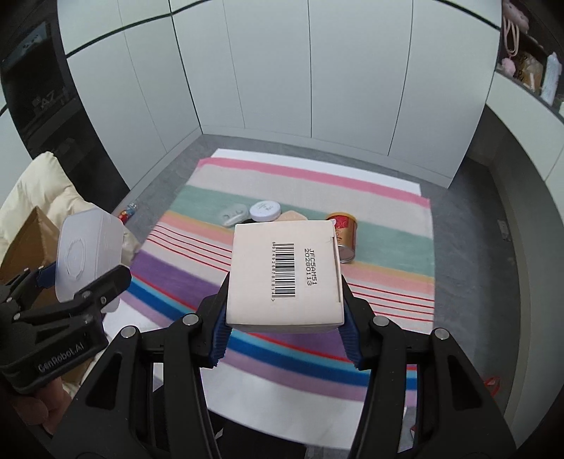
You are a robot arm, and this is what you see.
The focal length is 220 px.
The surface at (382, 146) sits 106.0 centimetres from the camera.
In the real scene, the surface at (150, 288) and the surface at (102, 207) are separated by 102.3 centimetres, point to point.
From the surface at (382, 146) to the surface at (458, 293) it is 85.0 centimetres.
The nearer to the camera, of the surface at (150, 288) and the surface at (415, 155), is the surface at (150, 288).
